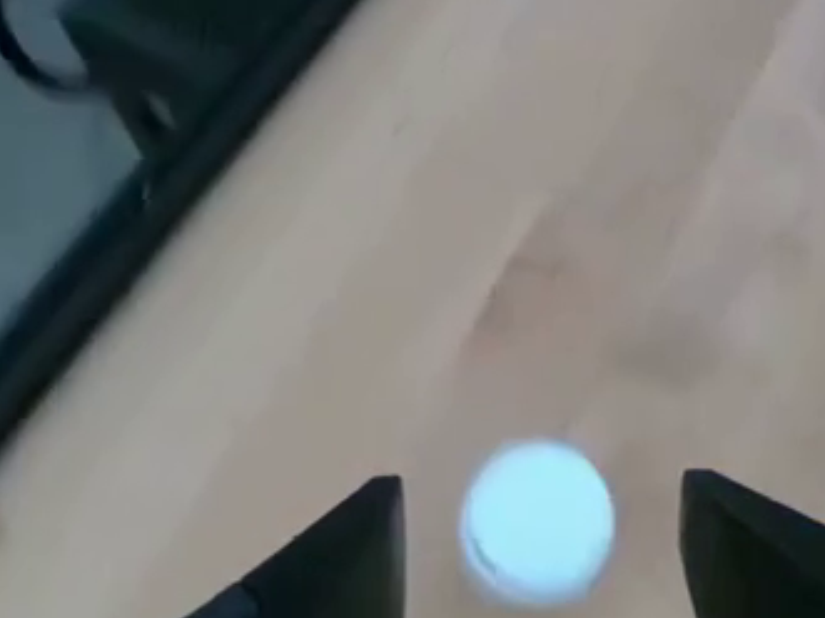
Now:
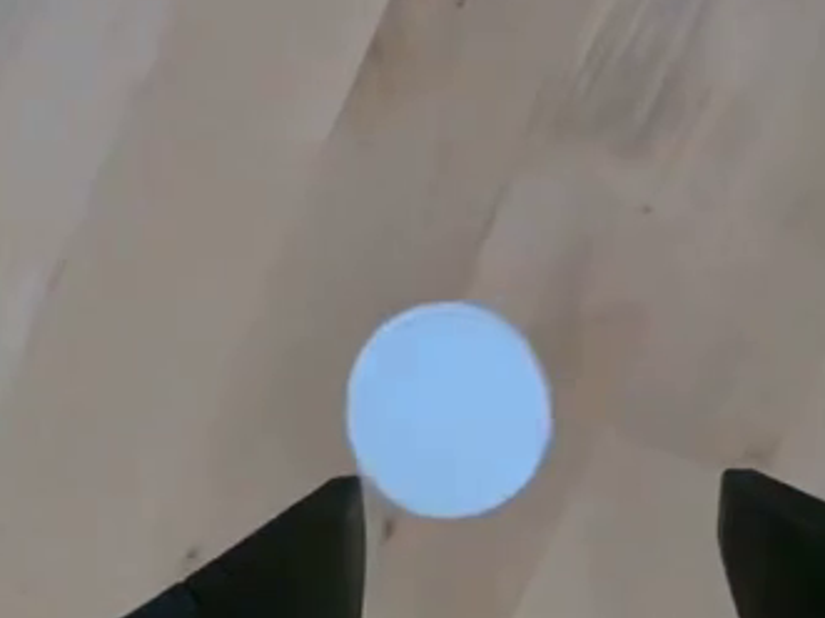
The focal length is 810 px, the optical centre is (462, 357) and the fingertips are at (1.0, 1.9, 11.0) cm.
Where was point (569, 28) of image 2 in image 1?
[632, 296]
